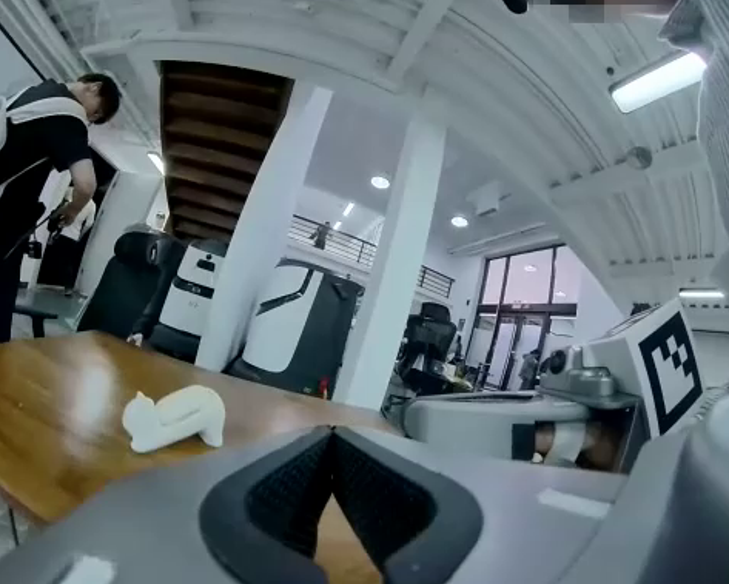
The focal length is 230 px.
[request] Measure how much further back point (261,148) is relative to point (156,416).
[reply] 5.8 feet
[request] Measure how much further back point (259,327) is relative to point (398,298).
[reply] 0.7 feet
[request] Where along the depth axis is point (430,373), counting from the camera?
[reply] 4.9 feet
